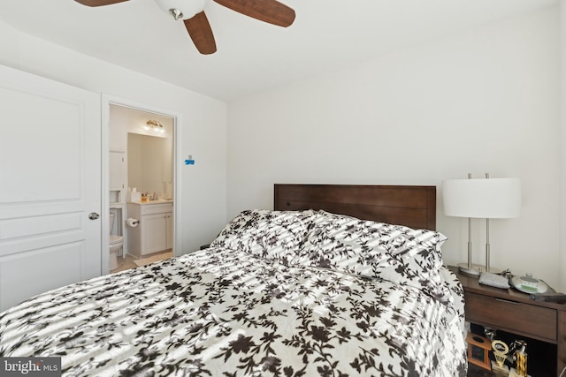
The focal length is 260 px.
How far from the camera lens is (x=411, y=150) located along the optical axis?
213 centimetres

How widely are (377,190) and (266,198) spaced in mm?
1365

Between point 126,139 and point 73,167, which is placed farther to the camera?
point 126,139

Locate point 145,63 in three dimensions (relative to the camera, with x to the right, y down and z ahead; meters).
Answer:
(-1.30, -1.18, 2.42)

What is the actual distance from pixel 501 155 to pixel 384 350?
5.47ft

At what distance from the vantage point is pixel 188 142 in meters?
3.11

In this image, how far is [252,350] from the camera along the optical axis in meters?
0.87

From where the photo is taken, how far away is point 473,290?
1.49 meters

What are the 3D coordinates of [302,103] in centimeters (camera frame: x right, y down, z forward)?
(21, -92, 277)

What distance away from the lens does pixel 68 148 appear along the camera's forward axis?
209 centimetres

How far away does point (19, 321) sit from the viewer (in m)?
1.03

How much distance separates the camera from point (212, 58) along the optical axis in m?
2.35

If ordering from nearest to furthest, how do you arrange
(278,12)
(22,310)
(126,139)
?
(22,310)
(278,12)
(126,139)

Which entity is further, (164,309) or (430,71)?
(430,71)

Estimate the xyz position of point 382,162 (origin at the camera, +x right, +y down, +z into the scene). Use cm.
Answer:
(88, -24, 228)

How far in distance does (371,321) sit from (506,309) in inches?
36.8

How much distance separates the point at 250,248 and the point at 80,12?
2.03m

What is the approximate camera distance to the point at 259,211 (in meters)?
2.44

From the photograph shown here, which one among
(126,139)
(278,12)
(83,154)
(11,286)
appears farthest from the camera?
(126,139)

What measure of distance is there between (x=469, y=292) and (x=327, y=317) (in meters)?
1.00

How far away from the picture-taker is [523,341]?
1573 millimetres

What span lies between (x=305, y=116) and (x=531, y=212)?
6.51 feet
